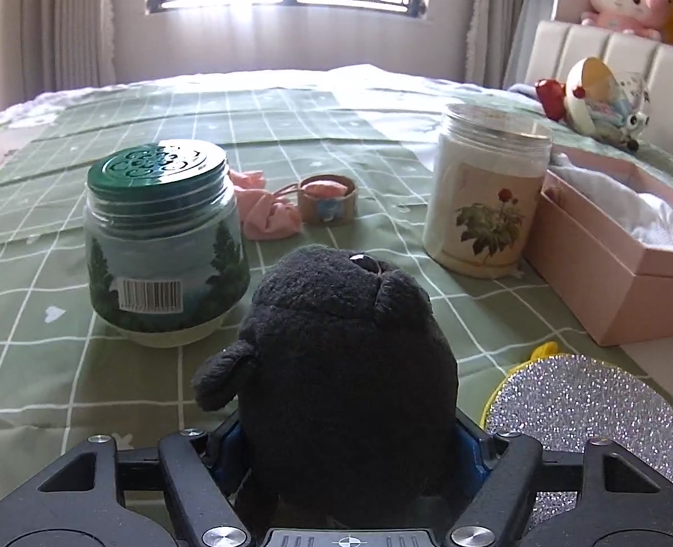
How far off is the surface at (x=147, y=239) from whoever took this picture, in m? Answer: 0.160 m.
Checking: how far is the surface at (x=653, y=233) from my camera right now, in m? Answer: 0.257 m.
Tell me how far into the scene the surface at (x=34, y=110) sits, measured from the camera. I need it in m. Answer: 0.789 m.
